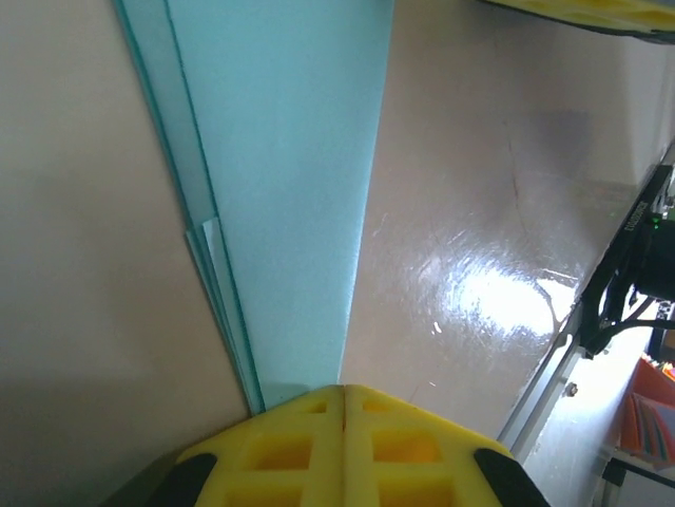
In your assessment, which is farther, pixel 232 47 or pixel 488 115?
pixel 488 115

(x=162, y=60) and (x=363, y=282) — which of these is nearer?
(x=162, y=60)

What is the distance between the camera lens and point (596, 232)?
0.256 m

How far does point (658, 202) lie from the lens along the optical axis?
1.164ft

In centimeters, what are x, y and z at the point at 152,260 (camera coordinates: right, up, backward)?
(-2.7, -0.1, -6.1)

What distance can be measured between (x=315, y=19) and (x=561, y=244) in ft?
0.601

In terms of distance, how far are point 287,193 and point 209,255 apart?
0.018 metres

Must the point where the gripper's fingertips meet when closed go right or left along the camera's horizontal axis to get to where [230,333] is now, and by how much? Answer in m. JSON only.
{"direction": "left", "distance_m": 0.021}

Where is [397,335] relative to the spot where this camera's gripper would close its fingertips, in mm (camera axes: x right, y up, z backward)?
(15, 12, -21)

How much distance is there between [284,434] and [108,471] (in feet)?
0.090

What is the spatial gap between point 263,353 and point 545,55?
13.8 cm

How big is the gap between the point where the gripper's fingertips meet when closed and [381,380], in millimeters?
23

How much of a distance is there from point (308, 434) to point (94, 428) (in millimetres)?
33

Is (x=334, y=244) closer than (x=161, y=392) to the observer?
No

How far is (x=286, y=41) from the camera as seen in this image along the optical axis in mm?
68

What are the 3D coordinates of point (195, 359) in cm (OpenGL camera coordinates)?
(-2.4, -1.8, -7.0)

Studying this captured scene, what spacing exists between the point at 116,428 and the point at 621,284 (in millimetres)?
354

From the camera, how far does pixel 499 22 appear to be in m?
0.115

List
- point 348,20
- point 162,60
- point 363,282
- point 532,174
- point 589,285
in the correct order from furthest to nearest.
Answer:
point 589,285, point 532,174, point 363,282, point 348,20, point 162,60

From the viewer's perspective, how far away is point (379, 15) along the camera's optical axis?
8.1 cm

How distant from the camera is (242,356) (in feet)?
0.251

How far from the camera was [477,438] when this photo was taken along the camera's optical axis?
0.220 ft

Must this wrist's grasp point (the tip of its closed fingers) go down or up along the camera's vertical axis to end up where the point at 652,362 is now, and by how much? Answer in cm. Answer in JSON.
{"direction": "down", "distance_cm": 13.4}

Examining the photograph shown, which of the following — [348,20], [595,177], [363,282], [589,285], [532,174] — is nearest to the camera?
[348,20]

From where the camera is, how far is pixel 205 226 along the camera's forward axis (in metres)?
0.065

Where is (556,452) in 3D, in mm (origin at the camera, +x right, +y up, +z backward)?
(169, -155, -319)

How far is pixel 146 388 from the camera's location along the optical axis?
0.212 feet
